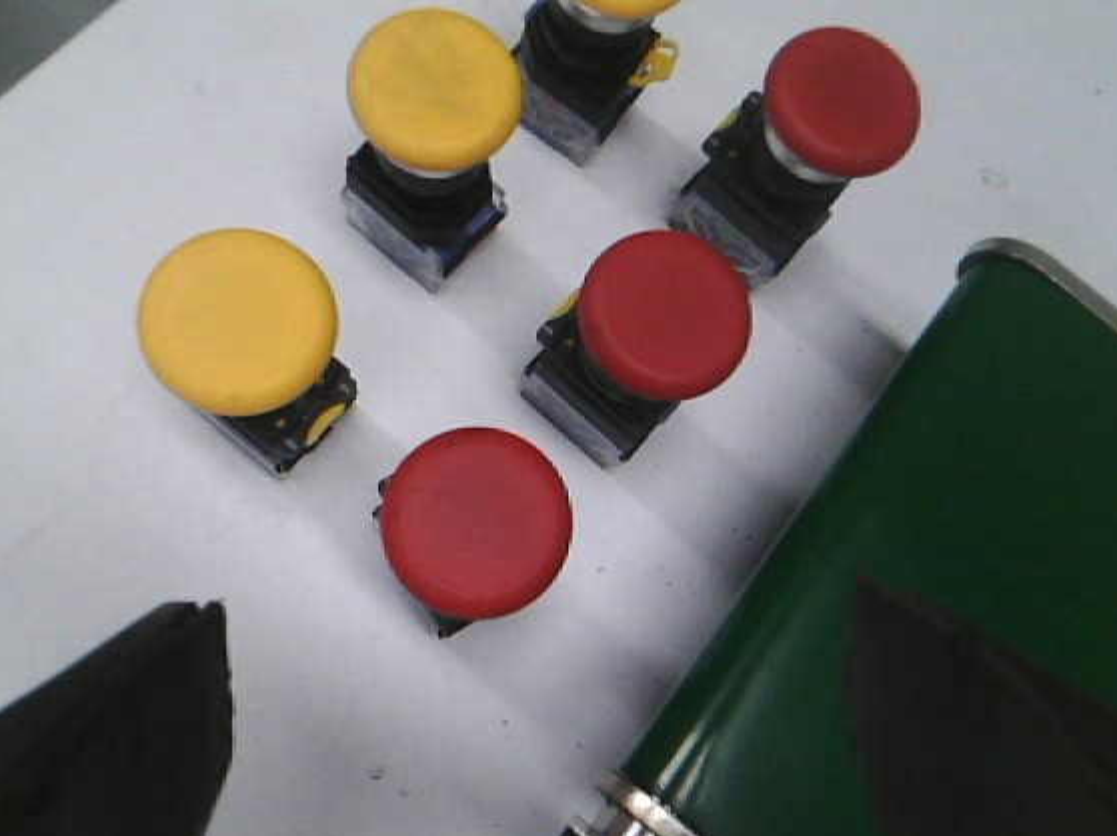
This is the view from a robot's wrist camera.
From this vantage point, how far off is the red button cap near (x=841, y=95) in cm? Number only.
22.9

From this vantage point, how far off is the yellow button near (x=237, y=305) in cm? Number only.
19.6

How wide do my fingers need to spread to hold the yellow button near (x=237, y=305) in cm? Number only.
3.8

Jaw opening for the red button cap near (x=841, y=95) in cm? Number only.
3.7

